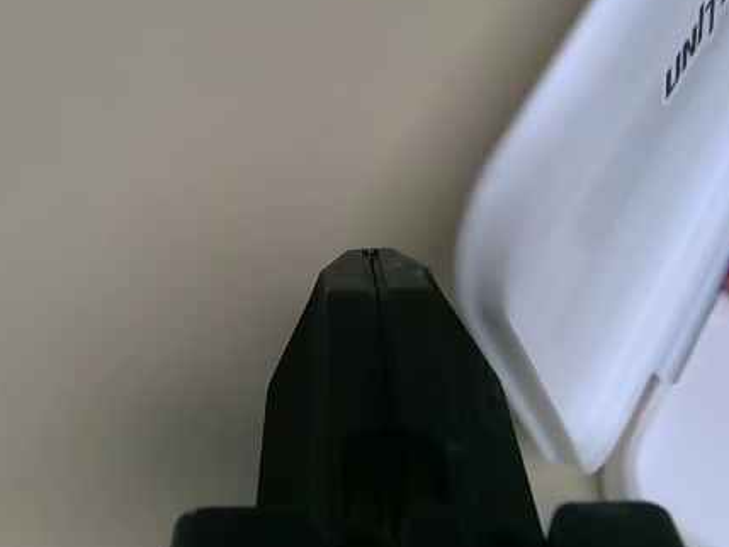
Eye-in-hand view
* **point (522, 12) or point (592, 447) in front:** Point (592, 447).
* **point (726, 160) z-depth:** 17.7 cm.
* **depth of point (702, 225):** 17.3 cm.
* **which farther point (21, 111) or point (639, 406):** Point (21, 111).
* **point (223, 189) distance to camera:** 18.5 cm.
